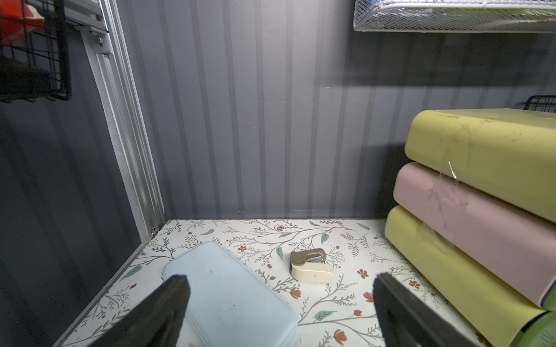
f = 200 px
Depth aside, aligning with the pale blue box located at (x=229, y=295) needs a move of 63 mm to the left and 159 mm down.
